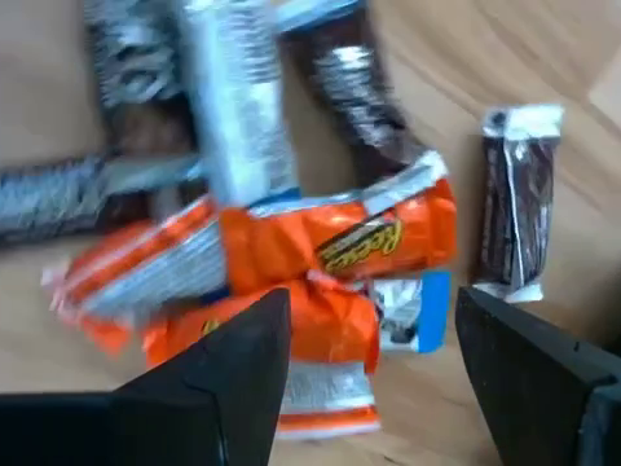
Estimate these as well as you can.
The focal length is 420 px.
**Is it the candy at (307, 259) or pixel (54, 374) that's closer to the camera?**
Should be the candy at (307, 259).

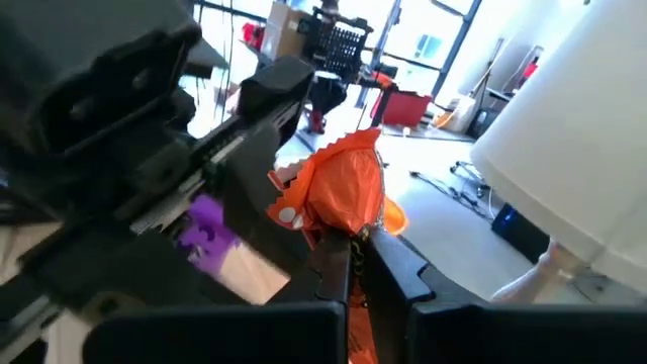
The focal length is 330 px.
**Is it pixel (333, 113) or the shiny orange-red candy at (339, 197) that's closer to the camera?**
Should be the shiny orange-red candy at (339, 197).

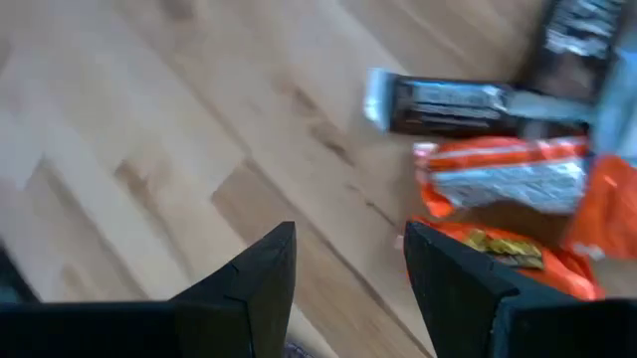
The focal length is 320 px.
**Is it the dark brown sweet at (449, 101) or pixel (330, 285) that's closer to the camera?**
Should be the dark brown sweet at (449, 101).

